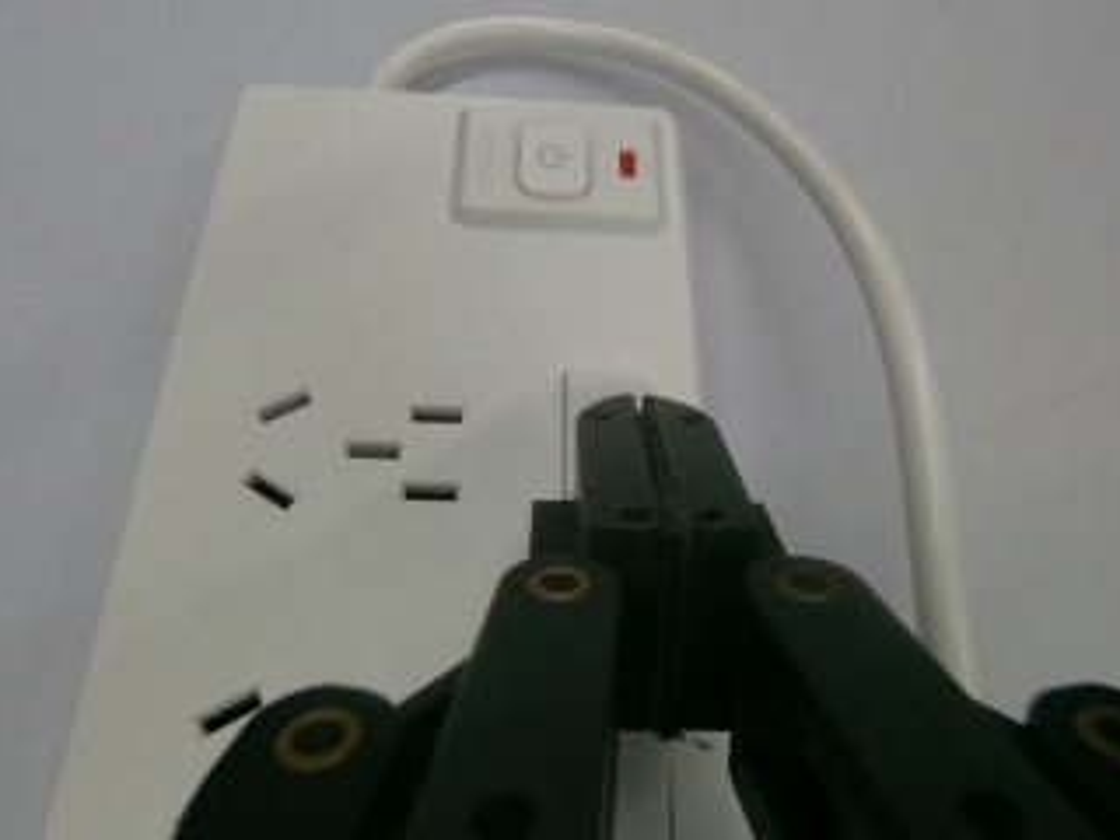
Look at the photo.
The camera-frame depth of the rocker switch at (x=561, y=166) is 139 millimetres.
